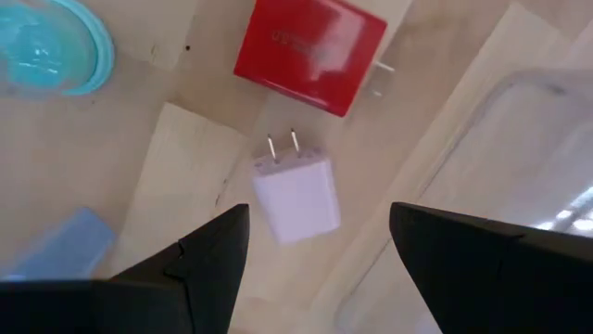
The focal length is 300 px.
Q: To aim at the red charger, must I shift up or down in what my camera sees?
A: up
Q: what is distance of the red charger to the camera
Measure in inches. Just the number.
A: 4.9
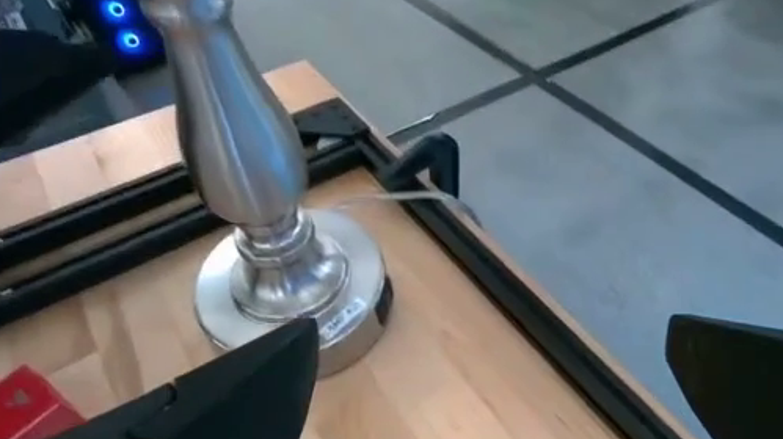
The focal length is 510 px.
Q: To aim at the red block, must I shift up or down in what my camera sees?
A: down
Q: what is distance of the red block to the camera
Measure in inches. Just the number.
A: 11.4
